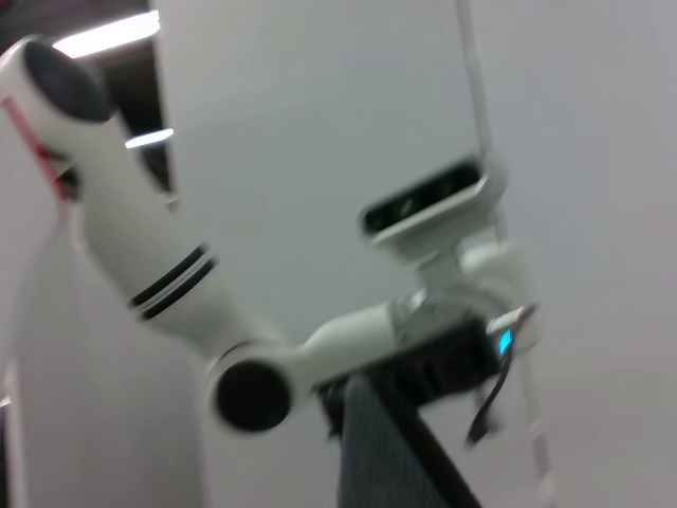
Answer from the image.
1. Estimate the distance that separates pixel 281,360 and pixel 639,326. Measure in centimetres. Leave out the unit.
43.3
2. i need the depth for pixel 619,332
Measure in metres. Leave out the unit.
0.703
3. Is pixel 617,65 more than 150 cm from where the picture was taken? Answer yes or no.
No.
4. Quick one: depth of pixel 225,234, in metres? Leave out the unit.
0.781
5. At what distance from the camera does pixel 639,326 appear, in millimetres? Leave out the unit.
701
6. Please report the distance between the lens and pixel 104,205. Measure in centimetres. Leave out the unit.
44.9
